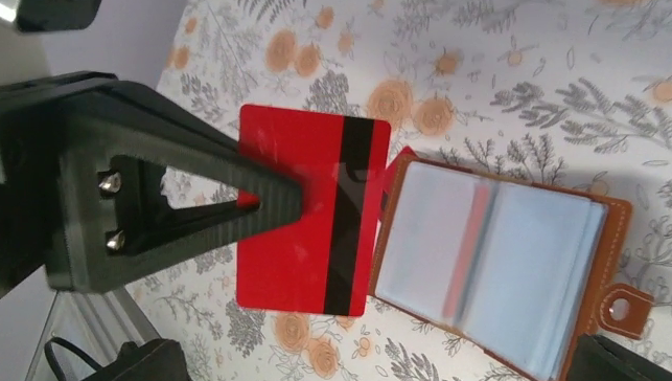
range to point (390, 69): 345 millimeters
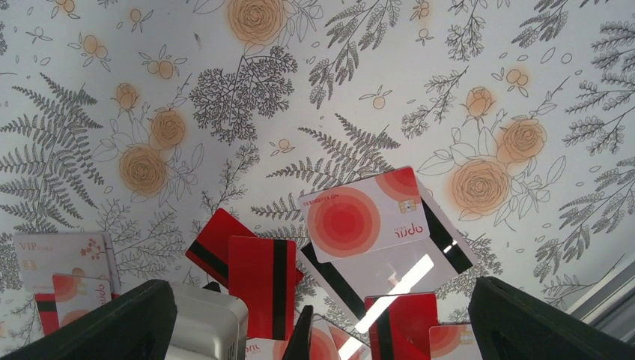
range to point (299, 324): 207 millimeters
